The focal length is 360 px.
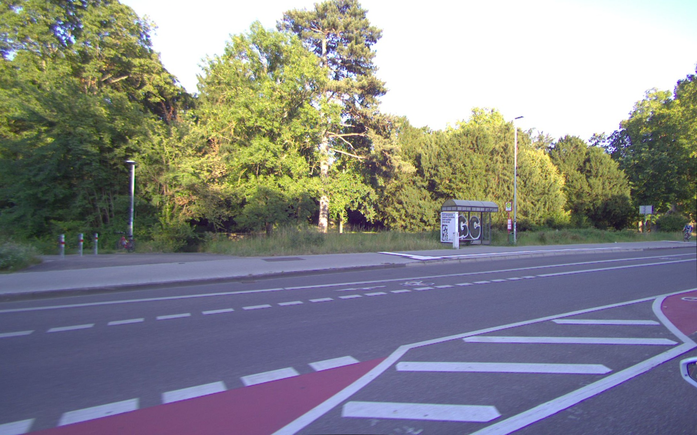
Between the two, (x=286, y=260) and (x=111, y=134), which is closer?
(x=286, y=260)

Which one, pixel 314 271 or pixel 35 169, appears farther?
pixel 35 169

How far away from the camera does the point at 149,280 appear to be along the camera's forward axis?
925cm

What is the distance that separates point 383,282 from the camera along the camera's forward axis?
9.07 metres

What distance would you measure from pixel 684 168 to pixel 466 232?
77722 millimetres

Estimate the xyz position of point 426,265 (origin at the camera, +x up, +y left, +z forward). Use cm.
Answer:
(-156, -272, 1283)

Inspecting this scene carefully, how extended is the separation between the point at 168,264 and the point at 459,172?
4314 centimetres

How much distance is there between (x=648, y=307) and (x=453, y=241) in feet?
49.9

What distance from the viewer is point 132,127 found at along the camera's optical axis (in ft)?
65.1

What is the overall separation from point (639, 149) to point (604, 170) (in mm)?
13775

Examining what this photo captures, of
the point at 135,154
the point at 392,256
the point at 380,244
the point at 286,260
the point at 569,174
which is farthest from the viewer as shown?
the point at 569,174

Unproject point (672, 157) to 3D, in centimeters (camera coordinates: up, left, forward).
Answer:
(1188, -6309, 7017)

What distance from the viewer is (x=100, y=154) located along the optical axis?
1944cm

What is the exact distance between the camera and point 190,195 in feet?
65.8

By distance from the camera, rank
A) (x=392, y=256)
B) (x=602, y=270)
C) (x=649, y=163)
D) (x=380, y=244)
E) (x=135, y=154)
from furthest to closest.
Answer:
(x=649, y=163)
(x=135, y=154)
(x=380, y=244)
(x=392, y=256)
(x=602, y=270)

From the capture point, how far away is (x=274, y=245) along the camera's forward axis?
17.0 m

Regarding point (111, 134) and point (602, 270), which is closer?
point (602, 270)

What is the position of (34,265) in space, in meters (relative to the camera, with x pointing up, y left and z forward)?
(-1.37, 9.83, 11.10)

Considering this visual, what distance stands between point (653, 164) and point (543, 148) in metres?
18.9

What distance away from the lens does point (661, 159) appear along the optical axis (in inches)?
2357

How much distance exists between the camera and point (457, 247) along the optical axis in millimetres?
18867

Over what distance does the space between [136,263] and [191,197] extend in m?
10.3

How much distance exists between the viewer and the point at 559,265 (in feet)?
40.6
